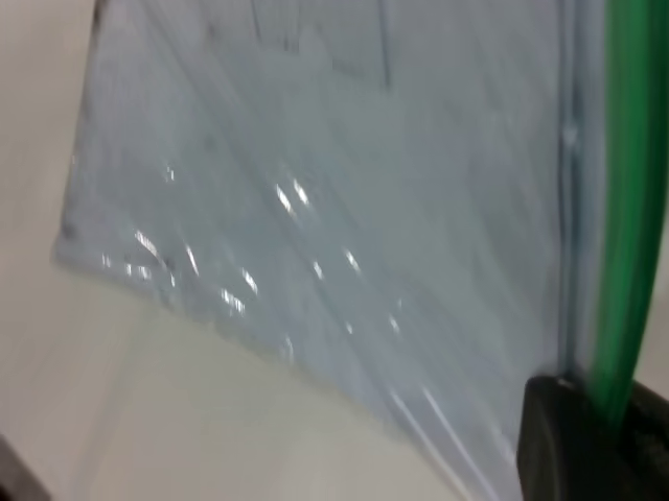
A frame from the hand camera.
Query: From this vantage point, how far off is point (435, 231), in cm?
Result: 21.6 cm
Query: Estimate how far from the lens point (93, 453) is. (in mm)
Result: 267 mm
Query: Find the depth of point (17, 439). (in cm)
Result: 27.9 cm
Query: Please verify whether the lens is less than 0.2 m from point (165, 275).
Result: No
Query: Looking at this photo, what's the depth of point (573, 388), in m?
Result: 0.123 m
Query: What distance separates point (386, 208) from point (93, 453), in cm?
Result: 16.1 cm
